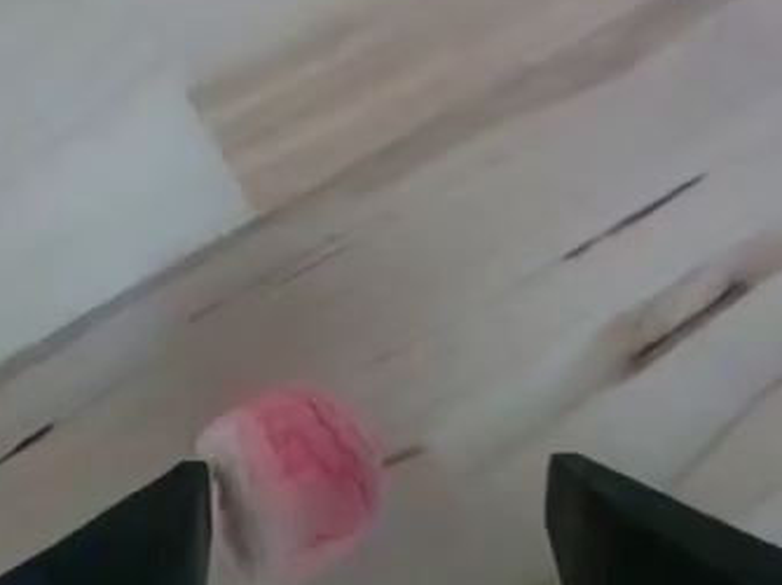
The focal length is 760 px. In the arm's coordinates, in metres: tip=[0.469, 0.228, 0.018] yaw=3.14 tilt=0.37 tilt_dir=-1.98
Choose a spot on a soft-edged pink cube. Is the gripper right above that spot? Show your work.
Soft-edged pink cube: pixel (284, 448)
Spot straight below the gripper: (371, 487)
Error right in the image ≈ -0.013 m
Error up in the image ≈ 0.006 m
Image right, in the arm's axes = (cos(yaw), sin(yaw)) = (cos(3.14), sin(3.14)) = (-1.000, 0.002)
Image up, in the arm's axes = (-sin(yaw), cos(yaw)) = (-0.002, -1.000)
Move = error right * image right + error up * image up = -0.013 * (-1.000, 0.002) + 0.006 * (-0.002, -1.000) = (0.013, -0.006) m
Goal = tip + move = (0.469, 0.228) + (0.013, -0.006) = (0.482, 0.222) m
Distance to move = sqrt(0.013^2 + (-0.006)^2) = 0.014 m
Lined up (within 0.02 m)? 0.014 < 0.02, so yes
